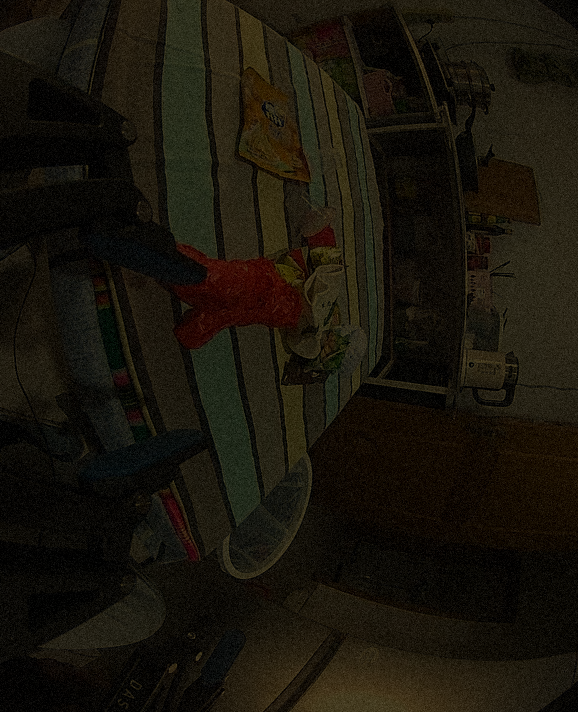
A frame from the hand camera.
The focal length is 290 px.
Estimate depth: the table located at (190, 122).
Somewhere near 15.9 cm.
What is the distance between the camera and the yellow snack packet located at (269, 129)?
The depth is 22.4 cm.
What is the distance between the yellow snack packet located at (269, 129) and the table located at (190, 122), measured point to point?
Around 9.6 cm.
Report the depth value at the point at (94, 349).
13.7 cm or so.
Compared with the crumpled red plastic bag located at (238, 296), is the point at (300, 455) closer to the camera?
No
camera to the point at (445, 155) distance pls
97.9 cm or so.
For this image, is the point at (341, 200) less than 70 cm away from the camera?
Yes
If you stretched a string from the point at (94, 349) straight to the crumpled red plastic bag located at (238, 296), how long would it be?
Estimated: 9.1 cm.
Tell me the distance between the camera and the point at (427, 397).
It's 122.8 cm away.
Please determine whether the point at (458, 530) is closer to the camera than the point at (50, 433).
No
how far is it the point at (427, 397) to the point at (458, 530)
Roughly 79.0 cm.
